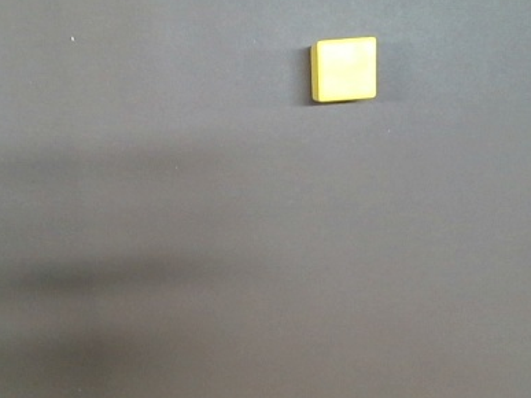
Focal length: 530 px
From the image, the width of the block at (343, 63) is estimated at 55 millimeters.
